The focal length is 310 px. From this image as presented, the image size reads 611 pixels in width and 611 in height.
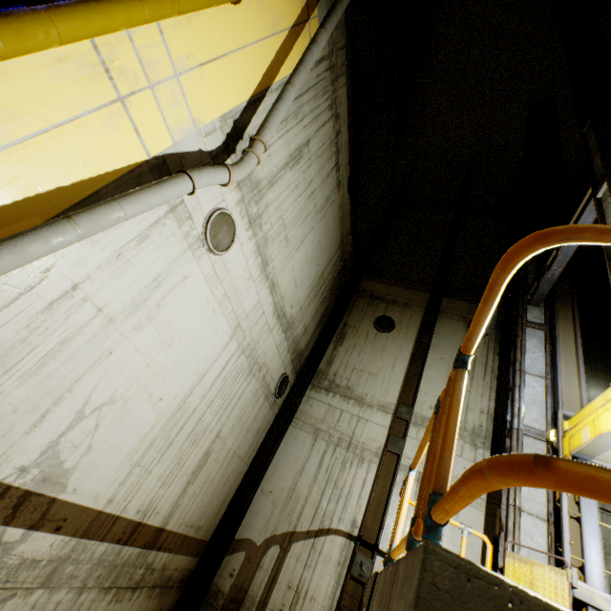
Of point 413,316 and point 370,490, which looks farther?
point 413,316

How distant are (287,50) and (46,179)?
5.15m

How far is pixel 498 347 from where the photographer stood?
10.6m

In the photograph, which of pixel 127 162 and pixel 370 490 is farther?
pixel 370 490

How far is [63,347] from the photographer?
352cm

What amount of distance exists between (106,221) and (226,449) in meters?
6.20

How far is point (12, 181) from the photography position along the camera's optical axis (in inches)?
110

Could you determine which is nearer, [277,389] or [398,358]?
[277,389]

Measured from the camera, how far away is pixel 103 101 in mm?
3287

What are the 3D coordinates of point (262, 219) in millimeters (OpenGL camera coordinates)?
(-919, 1828, -6465)

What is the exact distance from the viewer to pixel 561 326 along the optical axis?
784 cm

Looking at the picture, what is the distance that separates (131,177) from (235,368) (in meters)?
4.43

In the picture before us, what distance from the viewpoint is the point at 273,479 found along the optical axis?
8742mm

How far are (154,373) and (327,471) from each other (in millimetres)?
6123

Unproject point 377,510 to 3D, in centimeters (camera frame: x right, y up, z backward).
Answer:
(186, -530, -790)

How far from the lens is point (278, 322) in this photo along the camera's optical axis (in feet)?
27.3

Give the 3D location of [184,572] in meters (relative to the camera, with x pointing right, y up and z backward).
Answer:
(-2.81, -6.21, -7.11)

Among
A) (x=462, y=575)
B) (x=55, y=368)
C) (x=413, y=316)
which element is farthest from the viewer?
(x=413, y=316)

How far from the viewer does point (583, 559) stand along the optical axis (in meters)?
4.73

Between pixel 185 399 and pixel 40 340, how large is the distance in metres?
2.81

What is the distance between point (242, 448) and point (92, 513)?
410 centimetres

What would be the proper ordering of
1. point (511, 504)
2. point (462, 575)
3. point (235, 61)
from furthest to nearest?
point (511, 504), point (235, 61), point (462, 575)

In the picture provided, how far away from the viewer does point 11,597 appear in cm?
368
